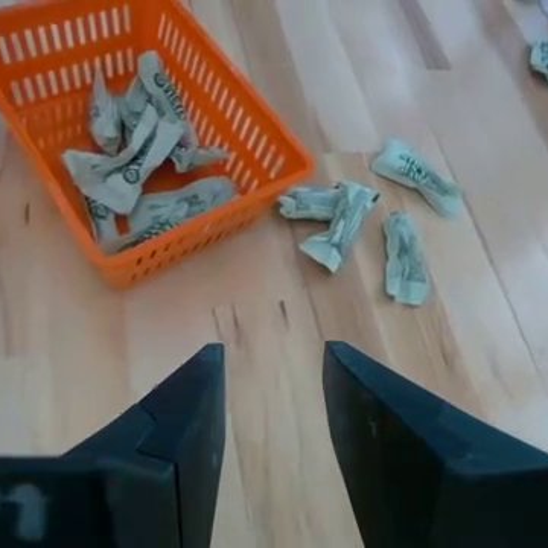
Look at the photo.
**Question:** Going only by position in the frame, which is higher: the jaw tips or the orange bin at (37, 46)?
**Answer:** The orange bin at (37, 46)

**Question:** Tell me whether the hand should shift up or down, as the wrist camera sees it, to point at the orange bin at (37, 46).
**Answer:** Up

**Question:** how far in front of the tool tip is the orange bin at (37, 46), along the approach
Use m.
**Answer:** 0.187 m

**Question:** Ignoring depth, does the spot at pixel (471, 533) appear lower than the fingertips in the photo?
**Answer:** Yes

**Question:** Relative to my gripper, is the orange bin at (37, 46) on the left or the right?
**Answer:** Left

